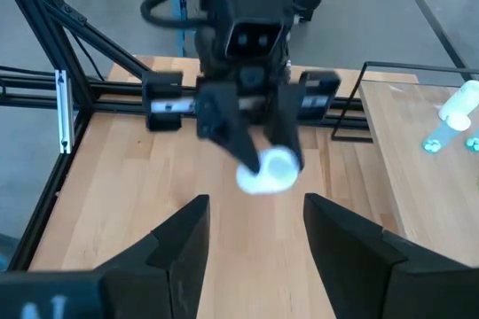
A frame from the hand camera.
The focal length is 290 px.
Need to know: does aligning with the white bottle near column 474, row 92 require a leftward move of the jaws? No.
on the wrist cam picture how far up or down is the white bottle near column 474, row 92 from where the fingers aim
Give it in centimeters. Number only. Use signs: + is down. -0.3
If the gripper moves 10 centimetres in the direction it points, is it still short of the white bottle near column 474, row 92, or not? Yes.
